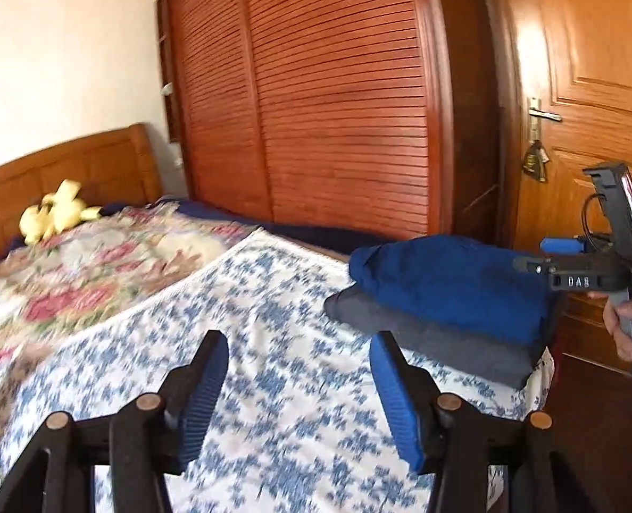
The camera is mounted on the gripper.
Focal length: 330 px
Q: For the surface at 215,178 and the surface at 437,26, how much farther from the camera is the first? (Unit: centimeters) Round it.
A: It's 95 cm farther away.
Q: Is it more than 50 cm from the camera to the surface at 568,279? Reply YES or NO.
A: NO
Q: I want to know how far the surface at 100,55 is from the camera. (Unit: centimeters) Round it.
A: Approximately 139 cm.
